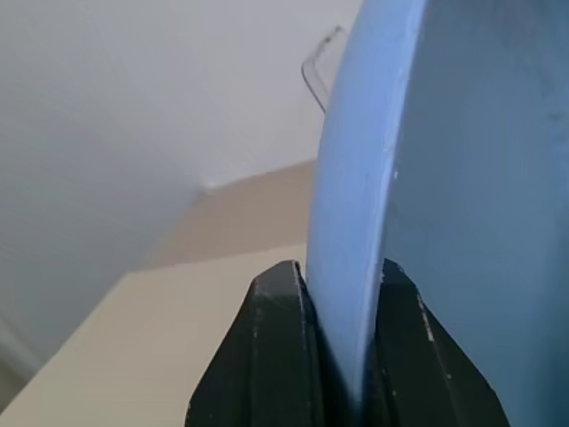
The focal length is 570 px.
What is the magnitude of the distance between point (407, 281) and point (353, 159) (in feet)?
0.059

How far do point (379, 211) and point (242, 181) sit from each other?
76.0 centimetres

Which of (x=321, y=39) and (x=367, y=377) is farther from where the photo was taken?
(x=321, y=39)

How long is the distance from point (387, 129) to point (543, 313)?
0.472 feet

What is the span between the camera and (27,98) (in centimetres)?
90.0

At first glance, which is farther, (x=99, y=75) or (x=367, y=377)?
(x=99, y=75)

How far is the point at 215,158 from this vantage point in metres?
0.831

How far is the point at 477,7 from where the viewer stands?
0.145 metres

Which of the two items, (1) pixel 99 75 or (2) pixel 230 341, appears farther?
(1) pixel 99 75

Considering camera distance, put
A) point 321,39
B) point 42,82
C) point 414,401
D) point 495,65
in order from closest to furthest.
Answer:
point 414,401 → point 495,65 → point 321,39 → point 42,82

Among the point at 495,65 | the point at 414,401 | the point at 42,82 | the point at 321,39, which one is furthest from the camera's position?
the point at 42,82

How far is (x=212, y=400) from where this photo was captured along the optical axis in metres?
0.063

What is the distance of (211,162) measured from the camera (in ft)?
2.749

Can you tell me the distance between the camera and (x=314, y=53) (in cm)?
65.5

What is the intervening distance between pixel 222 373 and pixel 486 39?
0.124 m

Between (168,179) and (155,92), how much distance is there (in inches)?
5.84

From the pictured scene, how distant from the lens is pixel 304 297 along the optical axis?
7.5 cm

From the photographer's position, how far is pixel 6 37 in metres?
0.844

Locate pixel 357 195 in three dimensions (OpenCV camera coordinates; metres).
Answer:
(0.009, -0.002, 0.070)

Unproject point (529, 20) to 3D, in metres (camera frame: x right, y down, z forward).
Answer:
(0.071, -0.056, 0.169)

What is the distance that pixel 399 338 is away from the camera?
67 mm

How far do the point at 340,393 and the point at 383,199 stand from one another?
0.024 metres

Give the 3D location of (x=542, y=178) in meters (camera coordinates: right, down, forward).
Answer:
(0.084, -0.011, 0.188)
